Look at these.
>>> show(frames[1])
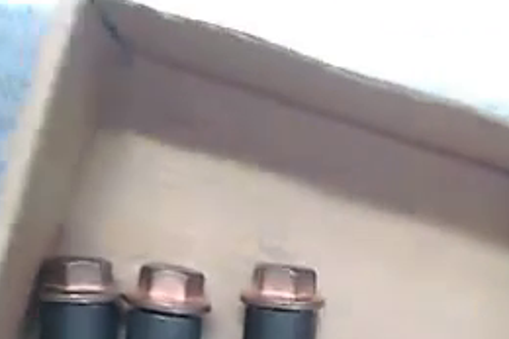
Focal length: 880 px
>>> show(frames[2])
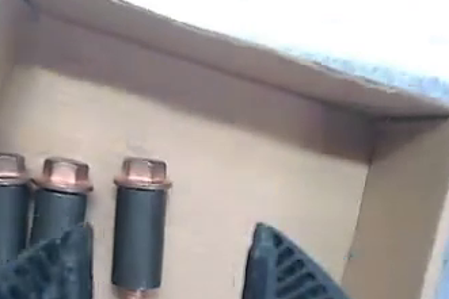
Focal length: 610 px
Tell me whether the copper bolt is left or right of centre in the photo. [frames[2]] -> left
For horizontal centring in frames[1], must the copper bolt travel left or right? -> right
